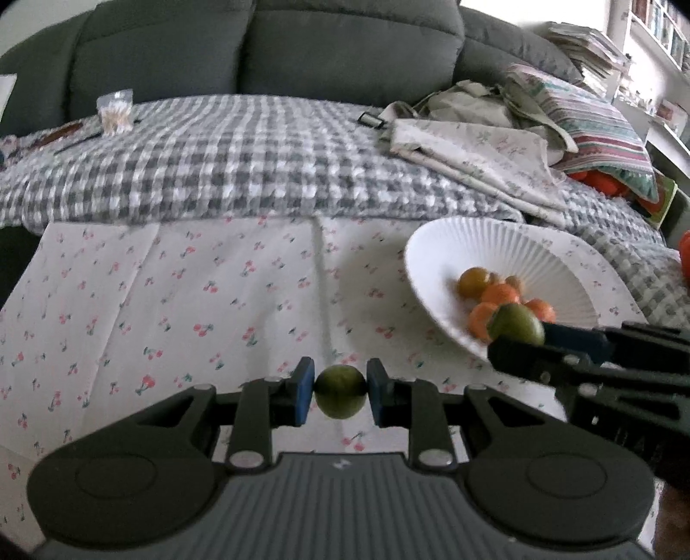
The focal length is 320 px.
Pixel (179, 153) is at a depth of 0.350 meters.
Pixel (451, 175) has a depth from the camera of 0.415 meters.
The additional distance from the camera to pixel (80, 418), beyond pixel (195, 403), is 0.084 meters.
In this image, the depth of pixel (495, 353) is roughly 0.146 meters.
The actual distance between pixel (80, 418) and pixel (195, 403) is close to 0.185 meters.
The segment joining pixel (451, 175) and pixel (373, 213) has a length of 0.143 meters.
